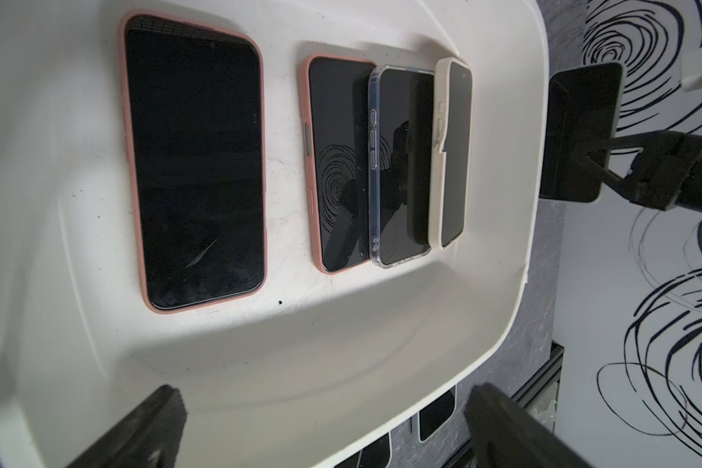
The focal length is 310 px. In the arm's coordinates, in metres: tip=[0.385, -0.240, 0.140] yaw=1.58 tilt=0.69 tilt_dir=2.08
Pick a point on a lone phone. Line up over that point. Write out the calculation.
Lone phone: at (195, 161)
Spot straight below the gripper: (212, 285)
Offset right in the image ~ -0.006 m
Offset up in the image ~ 0.071 m
Image right, in the arm's axes = (cos(yaw), sin(yaw)) = (cos(1.58), sin(1.58)) = (-0.009, 1.000)
Image up, in the arm's axes = (-sin(yaw), cos(yaw)) = (-1.000, -0.009)
Move = offset right * image right + offset up * image up = -0.006 * (-0.009, 1.000) + 0.071 * (-1.000, -0.009) = (-0.071, -0.007) m
Target = tip + move = (0.385, -0.240) + (-0.071, -0.007) = (0.314, -0.247) m
Length of the move = sqrt((-0.071)**2 + (-0.007)**2) = 0.071 m
Lined up before moving (within 0.02 m)? 0.071 >= 0.02, so no
